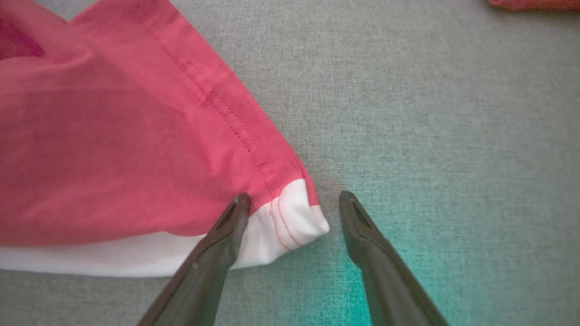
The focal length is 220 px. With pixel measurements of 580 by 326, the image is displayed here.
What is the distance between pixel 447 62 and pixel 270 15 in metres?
0.104

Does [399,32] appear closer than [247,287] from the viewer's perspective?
No

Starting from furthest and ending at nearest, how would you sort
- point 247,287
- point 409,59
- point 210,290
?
point 409,59
point 247,287
point 210,290

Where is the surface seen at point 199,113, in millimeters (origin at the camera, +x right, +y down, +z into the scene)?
(-44, -32, 107)

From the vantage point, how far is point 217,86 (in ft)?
0.349

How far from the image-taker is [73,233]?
7.7 centimetres

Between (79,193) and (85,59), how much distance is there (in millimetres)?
48

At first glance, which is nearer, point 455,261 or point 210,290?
point 210,290

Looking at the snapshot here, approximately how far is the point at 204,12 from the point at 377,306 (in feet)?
0.557

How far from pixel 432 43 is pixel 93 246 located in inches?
7.67

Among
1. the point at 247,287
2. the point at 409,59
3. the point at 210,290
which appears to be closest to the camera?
the point at 210,290

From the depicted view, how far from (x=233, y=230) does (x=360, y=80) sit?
0.097m

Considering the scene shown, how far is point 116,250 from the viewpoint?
8.8 cm

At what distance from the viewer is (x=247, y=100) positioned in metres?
0.105

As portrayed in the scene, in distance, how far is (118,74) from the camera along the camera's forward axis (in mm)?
83

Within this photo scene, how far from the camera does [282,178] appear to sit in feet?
0.317

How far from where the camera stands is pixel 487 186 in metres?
0.102

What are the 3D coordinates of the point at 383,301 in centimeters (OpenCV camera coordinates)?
(2.6, 3.4, 6.2)

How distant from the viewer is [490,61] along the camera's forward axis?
121 millimetres

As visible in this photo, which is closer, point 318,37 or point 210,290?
point 210,290

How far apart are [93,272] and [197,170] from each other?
58 millimetres

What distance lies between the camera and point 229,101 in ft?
0.346

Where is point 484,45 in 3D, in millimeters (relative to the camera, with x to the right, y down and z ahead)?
(113, -79, 124)
